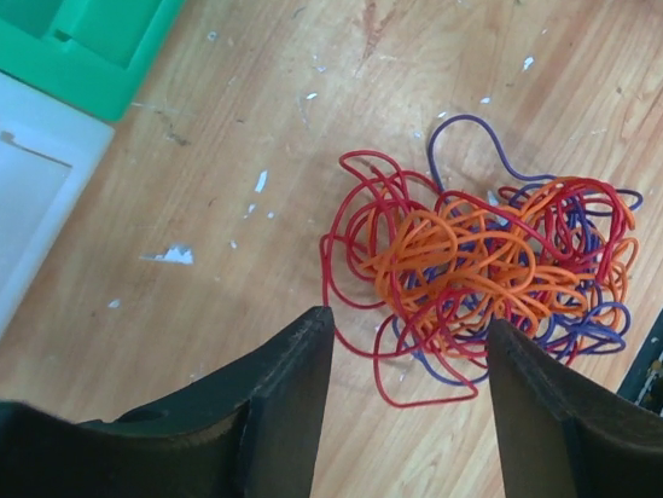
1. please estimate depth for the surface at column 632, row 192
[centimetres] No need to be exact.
24 centimetres.
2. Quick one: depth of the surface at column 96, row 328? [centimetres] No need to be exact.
21 centimetres.
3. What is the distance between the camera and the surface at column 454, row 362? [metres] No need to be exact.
0.24 metres.
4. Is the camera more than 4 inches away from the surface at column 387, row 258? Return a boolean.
True
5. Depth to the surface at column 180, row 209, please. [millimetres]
205 millimetres.
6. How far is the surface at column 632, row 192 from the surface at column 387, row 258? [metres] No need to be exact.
0.14 metres.
